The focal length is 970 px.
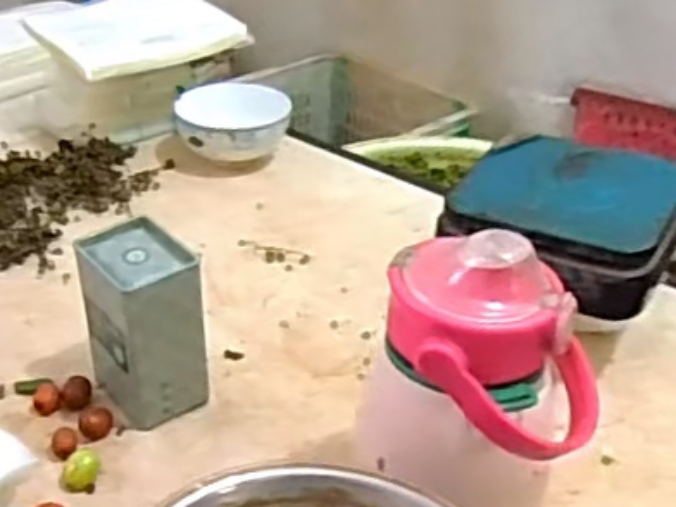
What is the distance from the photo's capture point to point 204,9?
3.490 feet

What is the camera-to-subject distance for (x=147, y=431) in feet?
2.169

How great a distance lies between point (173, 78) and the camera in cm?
103.2

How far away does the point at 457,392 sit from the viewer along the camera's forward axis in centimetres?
51.3

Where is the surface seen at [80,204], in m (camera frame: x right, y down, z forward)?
(-0.255, -0.048, 0.914)

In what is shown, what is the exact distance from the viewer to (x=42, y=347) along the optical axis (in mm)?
734

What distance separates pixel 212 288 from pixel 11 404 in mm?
205

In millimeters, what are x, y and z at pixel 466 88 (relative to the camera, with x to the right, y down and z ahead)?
(195, -272, 1668)

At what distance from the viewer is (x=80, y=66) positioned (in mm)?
934

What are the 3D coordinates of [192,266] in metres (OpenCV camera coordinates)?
(-0.098, 0.008, 0.624)

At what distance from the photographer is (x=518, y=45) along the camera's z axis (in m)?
1.611

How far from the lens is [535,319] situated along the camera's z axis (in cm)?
51.8

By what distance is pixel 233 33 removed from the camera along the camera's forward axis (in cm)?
102.0

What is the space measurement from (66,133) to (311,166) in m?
0.263
